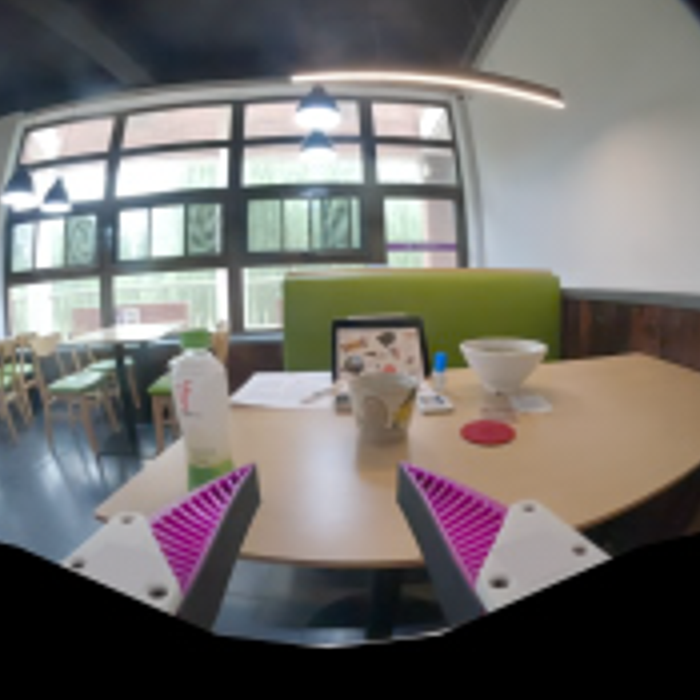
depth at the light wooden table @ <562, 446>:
43 centimetres
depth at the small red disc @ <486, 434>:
50 centimetres
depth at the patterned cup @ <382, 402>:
49 centimetres
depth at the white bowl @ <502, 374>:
67 centimetres
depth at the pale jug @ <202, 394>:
32 centimetres
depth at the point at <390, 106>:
311 centimetres
